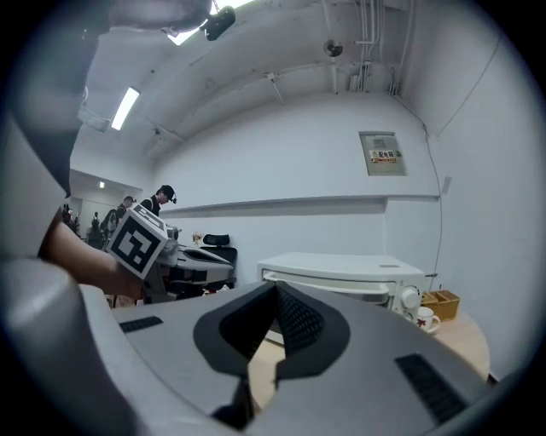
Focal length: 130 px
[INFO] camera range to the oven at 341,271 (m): 0.26
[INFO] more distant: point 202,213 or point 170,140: point 170,140
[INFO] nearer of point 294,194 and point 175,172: point 294,194
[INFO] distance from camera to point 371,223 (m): 1.15
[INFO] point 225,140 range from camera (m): 1.82
